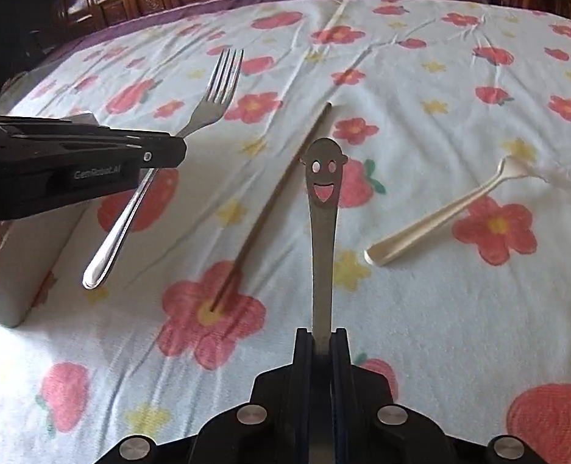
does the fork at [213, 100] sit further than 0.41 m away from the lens no
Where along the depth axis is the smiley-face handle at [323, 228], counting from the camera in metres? 0.137
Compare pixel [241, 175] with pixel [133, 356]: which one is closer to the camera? pixel [133, 356]
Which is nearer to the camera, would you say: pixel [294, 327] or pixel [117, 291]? pixel [294, 327]
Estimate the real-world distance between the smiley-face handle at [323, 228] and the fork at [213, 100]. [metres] 0.167
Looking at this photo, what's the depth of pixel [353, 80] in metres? 0.346
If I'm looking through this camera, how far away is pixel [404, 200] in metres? 0.236
